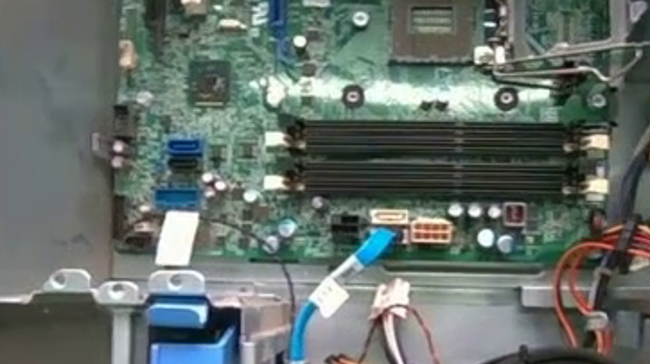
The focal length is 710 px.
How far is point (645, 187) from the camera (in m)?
0.350
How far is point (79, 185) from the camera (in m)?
0.327
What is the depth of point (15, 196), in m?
0.272
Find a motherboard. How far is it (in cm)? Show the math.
Pixel: (374, 34)
Edges: (120, 43), (621, 60)
Span in pixels = √((621 - 120)² + (60 - 43)²) = 501 px
Actual span ≈ 24.1 cm
Distance = focal length × actual span / span in pixels = 710 × 24.1 / 501 = 34.2 cm
